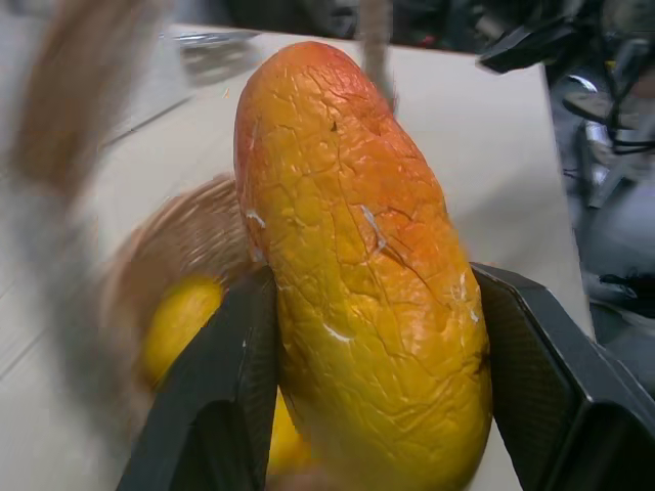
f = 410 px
I want to know how far the mango at pixel (358, 266) is from the camera. [cm]
7.3
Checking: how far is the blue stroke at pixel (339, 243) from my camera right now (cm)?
blue stroke not found
I want to know how far the spot at pixel (585, 299) is from the spot at pixel (406, 338). [cm]
31.0
